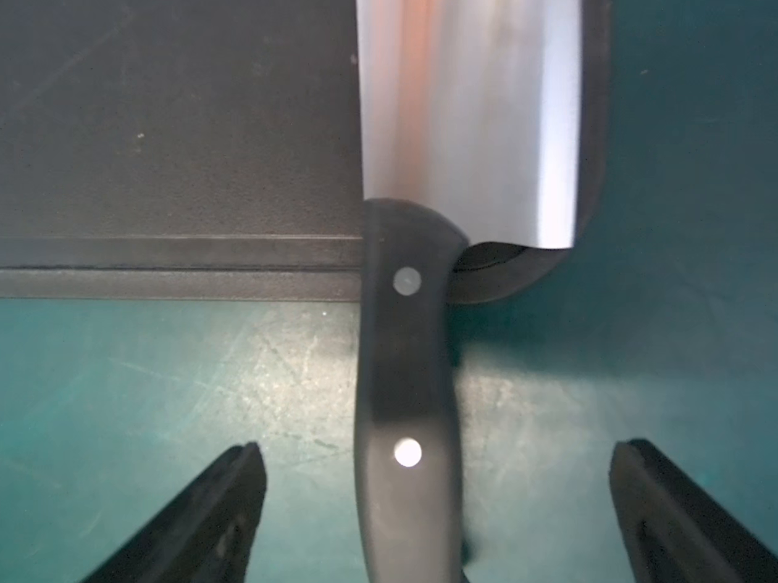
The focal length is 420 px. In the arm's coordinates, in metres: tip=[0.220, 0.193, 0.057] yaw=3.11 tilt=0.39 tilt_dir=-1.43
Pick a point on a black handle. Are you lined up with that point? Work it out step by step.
Black handle: at (405, 405)
Going straight down, the gripper lands at: (449, 440)
Error right in the picture ≈ -0.012 m
Error up in the picture ≈ 0.010 m
Picture right, in the arm's axes = (cos(yaw), sin(yaw)) = (cos(3.11), sin(3.11)) = (-1.000, 0.032)
Picture up, in the arm's axes = (-sin(yaw), cos(yaw)) = (-0.032, -1.000)
Move = error right × picture right + error up × picture up = -0.012 × (-1.000, 0.032) + 0.010 × (-0.032, -1.000) = (0.012, -0.010) m
Goal = tip + move = (0.220, 0.193) + (0.012, -0.010) = (0.232, 0.183) m
Length of the move = √(0.012² + (-0.010)²) = 0.016 m
Lined up (within 0.02 m)? 0.016 < 0.02, so yes
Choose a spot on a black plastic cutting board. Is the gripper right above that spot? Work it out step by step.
Black plastic cutting board: at (97, 74)
Going straight down, the gripper lands at: (449, 440)
Error right in the picture ≈ -0.118 m
Error up in the picture ≈ 0.101 m
Picture right, in the arm's axes = (cos(yaw), sin(yaw)) = (cos(3.11), sin(3.11)) = (-1.000, 0.032)
Picture up, in the arm's axes = (-sin(yaw), cos(yaw)) = (-0.032, -1.000)
Move = error right × picture right + error up × picture up = -0.118 × (-1.000, 0.032) + 0.101 × (-0.032, -1.000) = (0.115, -0.105) m
Goal = tip + move = (0.220, 0.193) + (0.115, -0.105) = (0.335, 0.088) m
Length of the move = √(0.115² + (-0.105)²) = 0.156 m
Lined up (within 0.02 m)? 0.156 ≥ 0.02, so no
